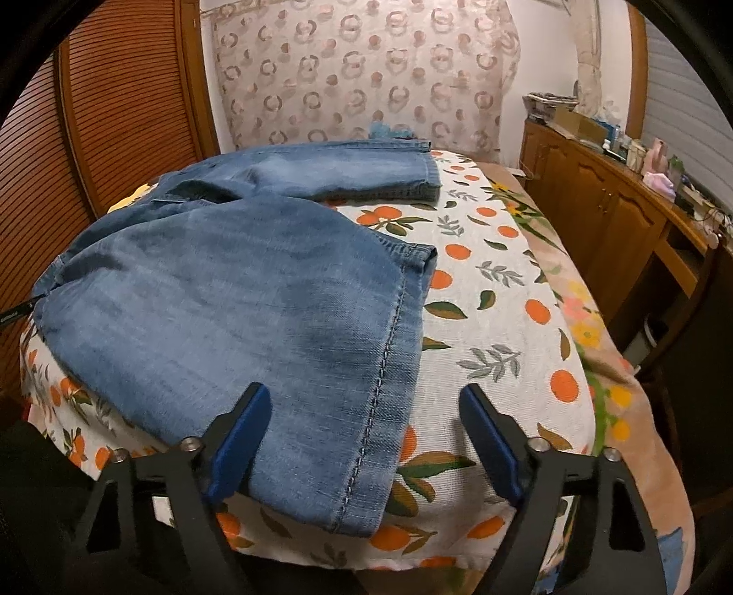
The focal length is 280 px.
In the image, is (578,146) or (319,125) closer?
(578,146)

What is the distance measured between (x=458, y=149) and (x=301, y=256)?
7.031ft

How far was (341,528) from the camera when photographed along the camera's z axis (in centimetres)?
7.8

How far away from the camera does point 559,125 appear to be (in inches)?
45.46

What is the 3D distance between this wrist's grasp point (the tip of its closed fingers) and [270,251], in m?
0.110

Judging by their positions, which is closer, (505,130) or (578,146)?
(578,146)

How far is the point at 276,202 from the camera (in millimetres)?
197

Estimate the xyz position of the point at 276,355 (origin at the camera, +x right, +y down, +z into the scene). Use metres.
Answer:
(-0.042, 0.020, 0.131)

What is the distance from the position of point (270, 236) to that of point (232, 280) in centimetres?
4.1

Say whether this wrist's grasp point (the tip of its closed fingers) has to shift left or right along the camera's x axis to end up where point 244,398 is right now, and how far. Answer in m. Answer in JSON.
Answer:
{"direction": "left", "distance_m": 0.045}

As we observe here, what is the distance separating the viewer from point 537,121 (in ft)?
4.564

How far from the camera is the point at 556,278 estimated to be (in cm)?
58.0

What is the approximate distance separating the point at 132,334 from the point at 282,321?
0.100m

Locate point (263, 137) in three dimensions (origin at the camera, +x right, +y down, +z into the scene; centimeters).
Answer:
(-81.4, -141.8, 188.8)

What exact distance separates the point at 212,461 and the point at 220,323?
98mm

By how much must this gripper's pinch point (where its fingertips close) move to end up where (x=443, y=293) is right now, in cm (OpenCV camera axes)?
(4.7, -4.9, 4.2)

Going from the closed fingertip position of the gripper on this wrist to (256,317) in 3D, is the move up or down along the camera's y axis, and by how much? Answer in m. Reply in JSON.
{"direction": "up", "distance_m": 0.034}

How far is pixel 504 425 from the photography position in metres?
0.080

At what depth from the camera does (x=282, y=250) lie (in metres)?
0.177

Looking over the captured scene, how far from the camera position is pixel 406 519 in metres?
0.098

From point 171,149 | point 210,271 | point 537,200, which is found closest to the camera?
point 210,271

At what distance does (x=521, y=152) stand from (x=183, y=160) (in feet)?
7.375

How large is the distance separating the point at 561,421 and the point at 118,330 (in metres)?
0.258

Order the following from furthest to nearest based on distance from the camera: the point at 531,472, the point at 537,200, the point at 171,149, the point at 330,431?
the point at 537,200 > the point at 171,149 > the point at 330,431 > the point at 531,472

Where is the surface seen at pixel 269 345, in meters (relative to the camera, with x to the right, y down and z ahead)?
(-0.047, 0.016, 0.135)

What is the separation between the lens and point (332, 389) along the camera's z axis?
11.6cm

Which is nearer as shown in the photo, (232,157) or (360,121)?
(232,157)
